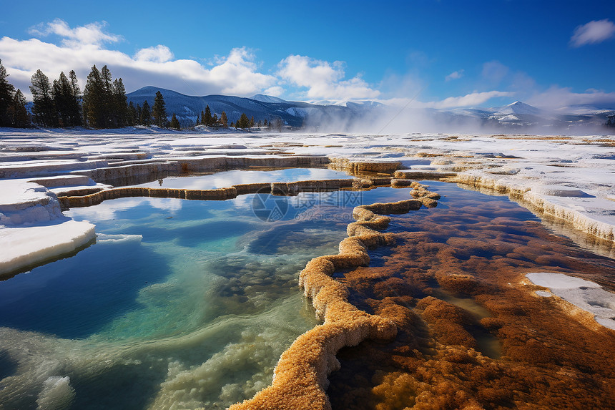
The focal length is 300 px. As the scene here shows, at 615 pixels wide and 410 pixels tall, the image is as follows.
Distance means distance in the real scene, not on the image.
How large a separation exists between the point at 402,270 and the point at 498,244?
271 cm

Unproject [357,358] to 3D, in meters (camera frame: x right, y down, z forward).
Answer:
(0.54, 1.65, 3.22)

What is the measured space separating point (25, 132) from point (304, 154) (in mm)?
35681

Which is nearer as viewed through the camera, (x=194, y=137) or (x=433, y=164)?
(x=433, y=164)

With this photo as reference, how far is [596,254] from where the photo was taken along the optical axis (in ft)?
19.2

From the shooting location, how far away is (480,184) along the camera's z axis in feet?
41.7

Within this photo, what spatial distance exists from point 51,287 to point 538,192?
12.6 m

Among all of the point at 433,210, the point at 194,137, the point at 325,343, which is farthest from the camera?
the point at 194,137

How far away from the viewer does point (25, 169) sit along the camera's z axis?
11133mm

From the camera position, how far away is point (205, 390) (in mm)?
3055

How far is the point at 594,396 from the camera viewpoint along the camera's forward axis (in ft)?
8.52

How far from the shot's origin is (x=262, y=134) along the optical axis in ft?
203

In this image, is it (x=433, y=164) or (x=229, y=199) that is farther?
(x=433, y=164)

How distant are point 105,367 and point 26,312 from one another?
2.14m

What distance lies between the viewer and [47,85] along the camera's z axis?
4700cm

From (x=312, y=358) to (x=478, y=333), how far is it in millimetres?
2103

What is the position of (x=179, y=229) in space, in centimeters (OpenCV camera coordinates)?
(-354, 67, 823)

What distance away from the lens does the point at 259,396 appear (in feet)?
8.11

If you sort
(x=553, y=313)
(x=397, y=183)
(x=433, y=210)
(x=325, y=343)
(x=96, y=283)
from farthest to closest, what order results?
1. (x=397, y=183)
2. (x=433, y=210)
3. (x=96, y=283)
4. (x=553, y=313)
5. (x=325, y=343)

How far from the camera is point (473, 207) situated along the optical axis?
9.56m

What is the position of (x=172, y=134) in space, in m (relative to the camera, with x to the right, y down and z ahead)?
(-20.96, -10.90, 46.41)

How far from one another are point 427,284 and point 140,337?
167 inches

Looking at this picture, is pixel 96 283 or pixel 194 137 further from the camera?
pixel 194 137
